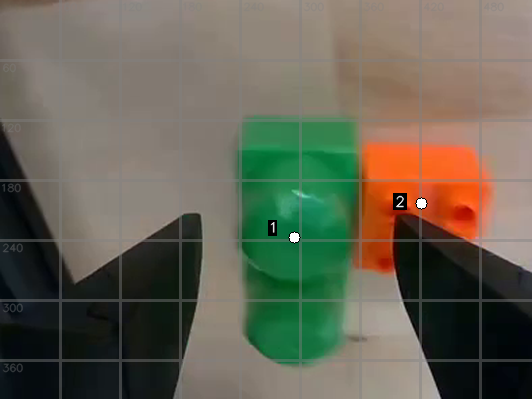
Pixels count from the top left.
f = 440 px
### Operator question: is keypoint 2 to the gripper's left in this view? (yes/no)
no

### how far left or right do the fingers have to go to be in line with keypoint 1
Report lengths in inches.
0.1 inches left to line up with keypoint 1.

